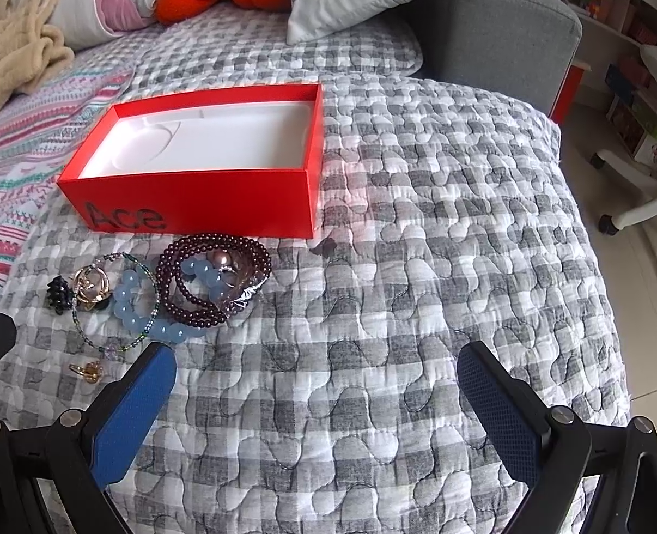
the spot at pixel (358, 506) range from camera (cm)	12.6
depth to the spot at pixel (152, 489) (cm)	12.7
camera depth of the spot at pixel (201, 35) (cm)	45.8
